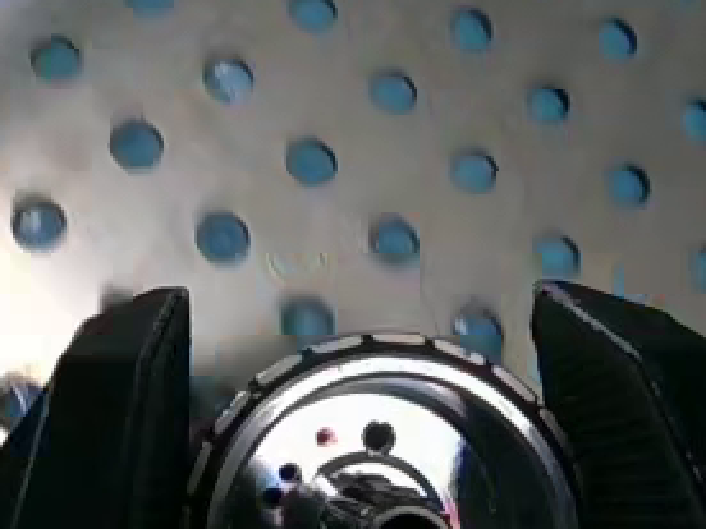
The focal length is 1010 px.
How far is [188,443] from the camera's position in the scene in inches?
3.66

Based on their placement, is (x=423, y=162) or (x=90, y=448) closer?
(x=90, y=448)

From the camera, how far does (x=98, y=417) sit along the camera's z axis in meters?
0.07

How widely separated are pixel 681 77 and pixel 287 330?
0.07m

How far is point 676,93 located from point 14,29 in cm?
9.8

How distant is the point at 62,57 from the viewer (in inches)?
5.19

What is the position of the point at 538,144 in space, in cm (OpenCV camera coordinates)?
(2.6, -1.7, 14.8)

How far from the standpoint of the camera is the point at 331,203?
0.14 metres

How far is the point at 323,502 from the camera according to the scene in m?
0.08

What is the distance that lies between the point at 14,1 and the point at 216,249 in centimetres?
4.4

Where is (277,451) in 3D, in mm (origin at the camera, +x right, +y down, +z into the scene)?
(-7, 16, 87)

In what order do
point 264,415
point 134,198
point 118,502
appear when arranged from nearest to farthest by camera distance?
point 118,502
point 264,415
point 134,198

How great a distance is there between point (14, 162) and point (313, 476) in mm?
65

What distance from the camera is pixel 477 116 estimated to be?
147 mm

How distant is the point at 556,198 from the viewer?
0.481ft

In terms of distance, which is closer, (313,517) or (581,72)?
(313,517)

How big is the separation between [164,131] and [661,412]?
8.0 cm

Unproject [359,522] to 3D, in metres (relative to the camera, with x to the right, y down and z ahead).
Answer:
(0.000, 0.020, 0.081)

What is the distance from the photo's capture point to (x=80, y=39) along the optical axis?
0.13m

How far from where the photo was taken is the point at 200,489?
0.09 m

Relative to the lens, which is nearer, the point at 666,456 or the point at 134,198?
the point at 666,456

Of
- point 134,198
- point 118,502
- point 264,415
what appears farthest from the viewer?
point 134,198
